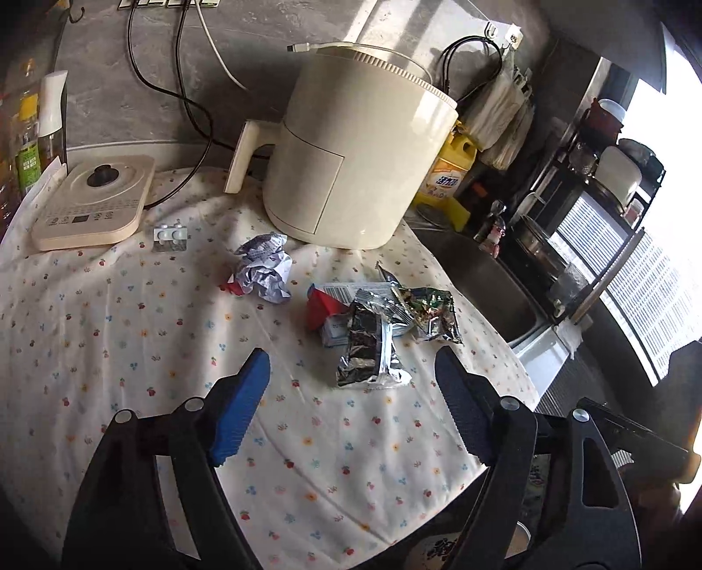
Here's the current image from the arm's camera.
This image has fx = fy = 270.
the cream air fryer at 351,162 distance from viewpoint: 28.2 cm.
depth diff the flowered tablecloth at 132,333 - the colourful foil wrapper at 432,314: -13.1 cm.
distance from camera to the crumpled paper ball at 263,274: 24.9 cm.
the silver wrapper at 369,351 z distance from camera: 23.5 cm.
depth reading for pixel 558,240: 72.0 cm.
